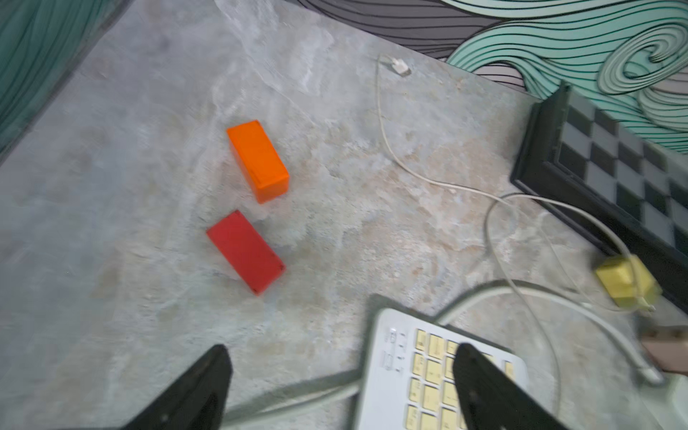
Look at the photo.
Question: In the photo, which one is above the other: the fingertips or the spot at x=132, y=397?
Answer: The fingertips.

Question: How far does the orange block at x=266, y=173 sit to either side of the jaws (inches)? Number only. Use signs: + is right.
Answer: -2

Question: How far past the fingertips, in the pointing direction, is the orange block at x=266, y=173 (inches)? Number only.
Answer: 5

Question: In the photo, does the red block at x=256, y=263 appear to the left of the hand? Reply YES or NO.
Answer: YES.

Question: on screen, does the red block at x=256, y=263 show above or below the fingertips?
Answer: Above.

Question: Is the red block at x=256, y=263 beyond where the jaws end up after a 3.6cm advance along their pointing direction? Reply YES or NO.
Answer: YES.

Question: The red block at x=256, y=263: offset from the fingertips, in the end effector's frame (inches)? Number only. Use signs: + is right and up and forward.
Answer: -2, -1, 3

